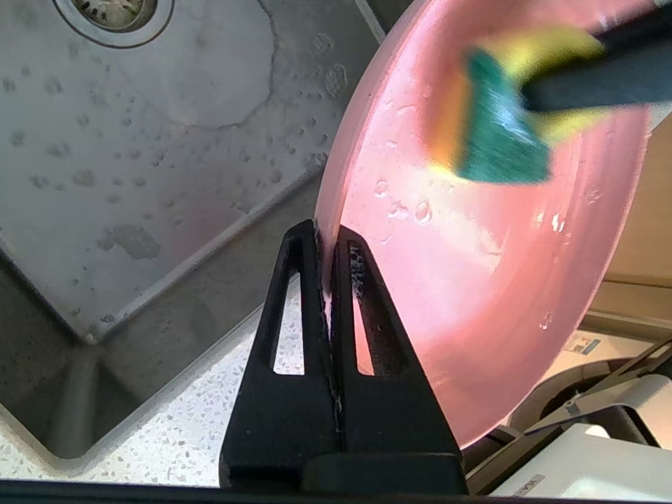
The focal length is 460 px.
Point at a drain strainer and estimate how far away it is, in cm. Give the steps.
Position in the image: (119, 23)
Edges: (68, 23), (166, 23)
Size in the image = 166 − 68 = 98 px
Real size ≈ 9.4 cm
Distance from the camera = focal length × real size / size in the image = 460 × 9.4 / 98 = 44.1 cm
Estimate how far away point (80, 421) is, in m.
0.30
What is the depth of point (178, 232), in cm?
47.6
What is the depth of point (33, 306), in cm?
41.8
